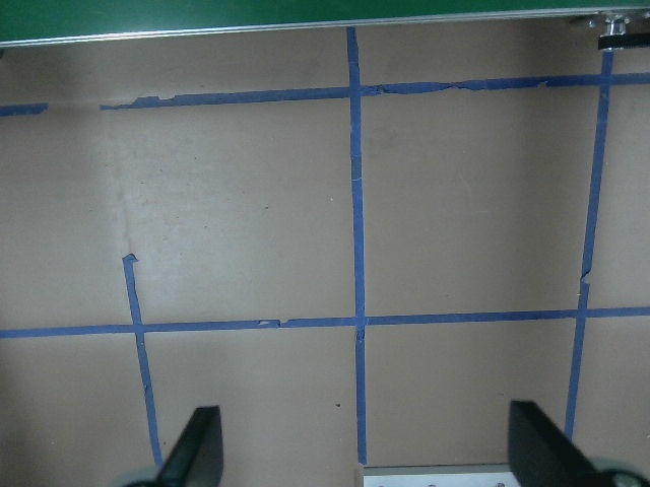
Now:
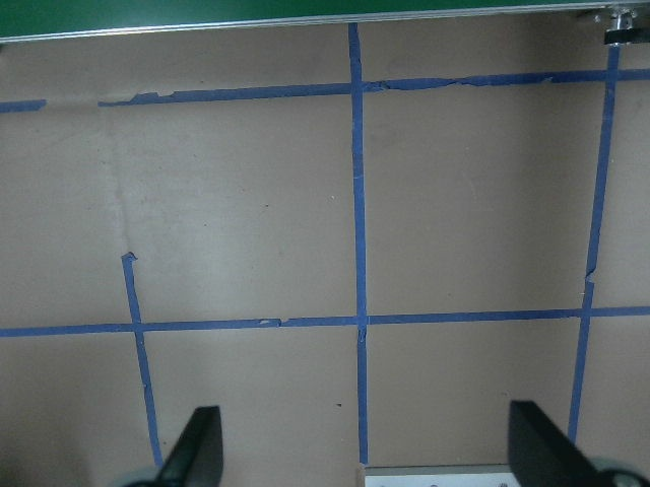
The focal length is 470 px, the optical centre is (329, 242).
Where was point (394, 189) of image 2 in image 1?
[392, 191]
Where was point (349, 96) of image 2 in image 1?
[348, 100]
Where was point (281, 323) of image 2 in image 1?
[281, 324]
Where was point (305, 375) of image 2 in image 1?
[304, 376]
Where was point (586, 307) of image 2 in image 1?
[582, 308]
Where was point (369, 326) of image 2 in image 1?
[367, 327]
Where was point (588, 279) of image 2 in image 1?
[583, 280]
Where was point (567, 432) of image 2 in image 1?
[565, 432]
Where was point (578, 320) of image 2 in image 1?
[574, 320]
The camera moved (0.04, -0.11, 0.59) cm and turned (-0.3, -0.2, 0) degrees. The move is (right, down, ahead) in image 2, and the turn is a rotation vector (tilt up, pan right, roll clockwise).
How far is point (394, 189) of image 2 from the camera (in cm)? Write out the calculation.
In image 1: (392, 191)
Lens distortion: small
With the camera's turn undone = (392, 191) rotated by (0.3, 0.2, 0) degrees = (394, 188)
Disparity in y = 188 − 189 = -1 px, too small to triangulate
Depth by eye ≈ 47.0 cm
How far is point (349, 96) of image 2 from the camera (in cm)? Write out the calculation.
In image 1: (348, 100)
Lens distortion: small
With the camera's turn undone = (348, 100) rotated by (0.3, 0.2, 0) degrees = (350, 97)
Disparity in x = 350 − 349 = 1 px, too small to triangulate
Depth by eye ≈ 44.8 cm
